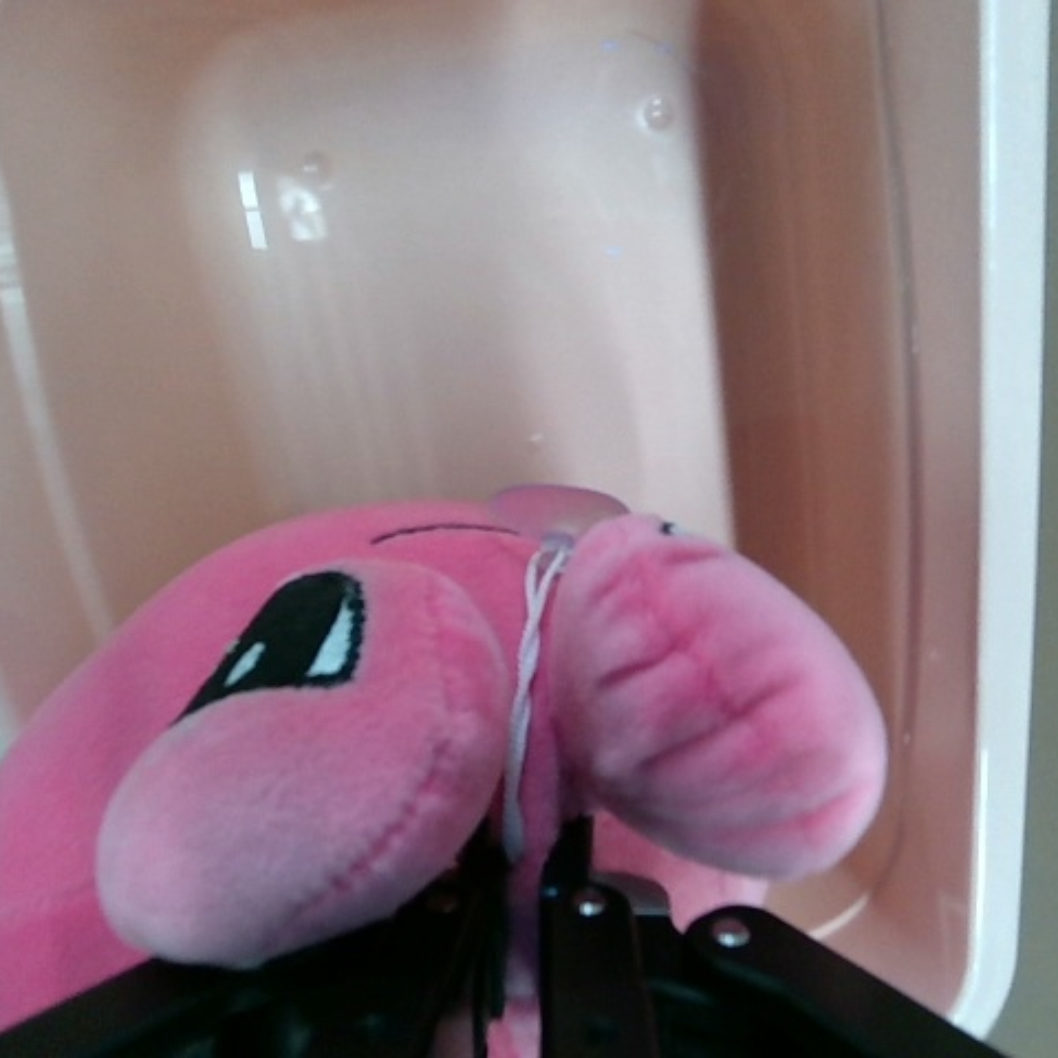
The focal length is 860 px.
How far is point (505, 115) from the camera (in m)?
0.274
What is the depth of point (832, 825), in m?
0.125
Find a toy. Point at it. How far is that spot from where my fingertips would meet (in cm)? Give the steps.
Where the fingertips would meet: pixel (542, 843), depth ≈ 16.4 cm
Toy: pixel (296, 732), depth ≈ 10.0 cm
Ahead = object depth - fingertip depth = 10.0 - 16.4 = -6.4 cm
Right of the fingertips ≈ -2.5 cm
Down from the fingertips ≈ -3.6 cm
Distance = sqrt(ahead^2 + right^2 + down^2) = sqrt((-6.4)^2 + (-2.5)^2 + (-3.6)^2) = 7.8 cm
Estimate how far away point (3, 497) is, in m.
0.231
